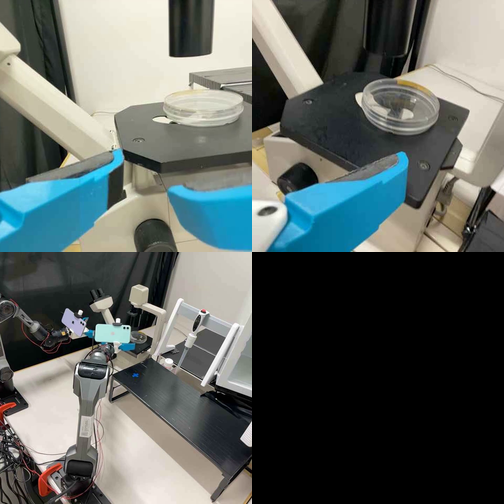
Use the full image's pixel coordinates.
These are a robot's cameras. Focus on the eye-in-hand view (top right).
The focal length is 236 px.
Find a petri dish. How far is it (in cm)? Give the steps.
Pixel: (401, 125)
Edge pixels: (361, 99), (438, 115)
Apparent size = sqrt((438 - 361)^2 + (115 - 99)^2) = 79 px
Physical size: about 9.1 cm
Distance from the camera = focal length * physical size / apparent size = 236 * 9.1 / 79 = 27.2 cm
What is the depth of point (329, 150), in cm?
22.5
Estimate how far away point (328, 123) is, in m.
0.258
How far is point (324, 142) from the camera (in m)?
0.232
